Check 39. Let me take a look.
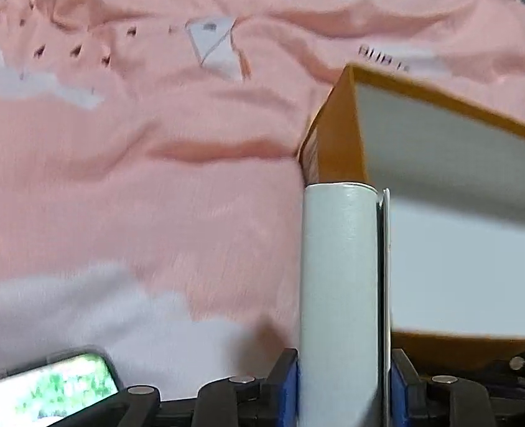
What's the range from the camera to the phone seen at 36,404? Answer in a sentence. The phone seen at 36,404 sits about 154 millimetres away.
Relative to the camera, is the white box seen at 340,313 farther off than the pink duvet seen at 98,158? Nope
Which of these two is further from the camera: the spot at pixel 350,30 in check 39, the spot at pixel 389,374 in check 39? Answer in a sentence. I think the spot at pixel 350,30 in check 39.
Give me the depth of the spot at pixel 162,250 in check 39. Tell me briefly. Approximately 230 millimetres.
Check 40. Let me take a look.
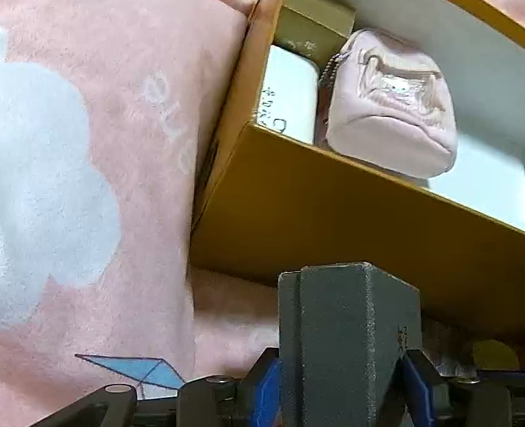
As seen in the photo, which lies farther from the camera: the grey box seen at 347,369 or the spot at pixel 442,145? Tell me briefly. The spot at pixel 442,145.
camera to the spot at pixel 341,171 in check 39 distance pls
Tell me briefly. Roughly 308 millimetres from the viewpoint.
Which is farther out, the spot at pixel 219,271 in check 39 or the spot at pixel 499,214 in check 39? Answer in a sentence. The spot at pixel 499,214 in check 39 is farther.
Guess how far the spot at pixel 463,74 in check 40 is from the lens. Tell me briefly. Maybe 354 millimetres.
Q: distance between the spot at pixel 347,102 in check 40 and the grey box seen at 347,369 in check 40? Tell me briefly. About 195 millimetres apart.
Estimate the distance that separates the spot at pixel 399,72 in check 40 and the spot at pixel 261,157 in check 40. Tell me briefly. Best guess: 190 millimetres.
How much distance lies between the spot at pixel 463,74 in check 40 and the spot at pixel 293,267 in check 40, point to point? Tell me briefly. 249 millimetres or so.
